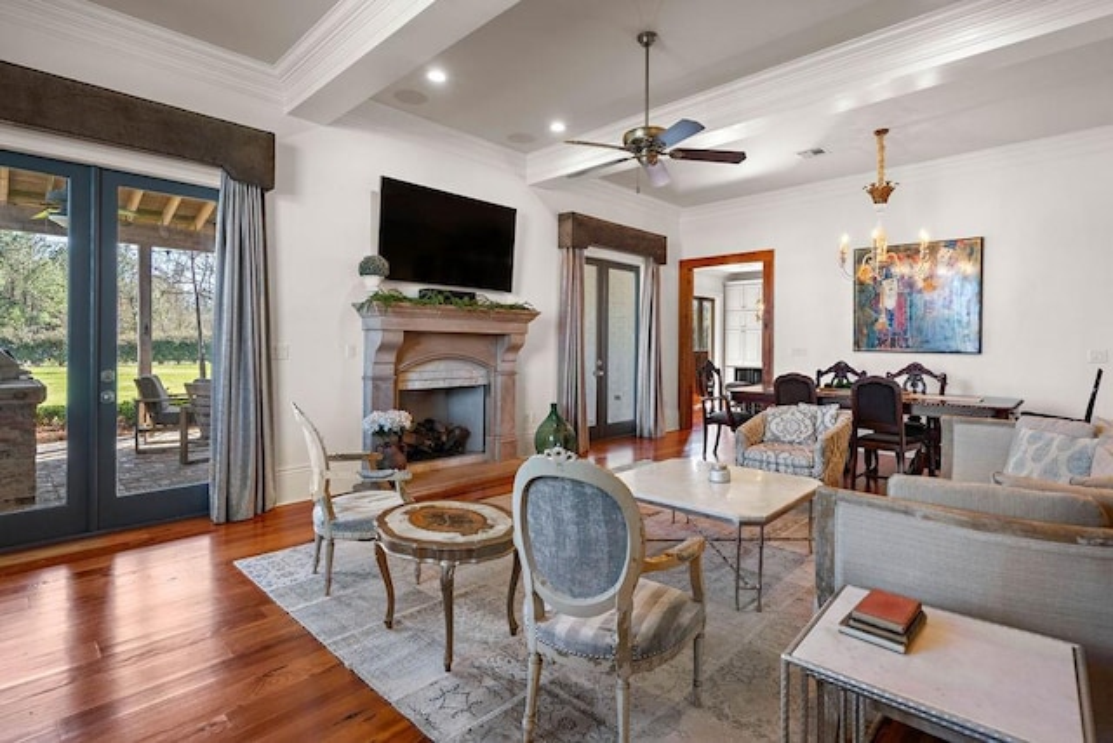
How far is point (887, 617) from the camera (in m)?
1.479
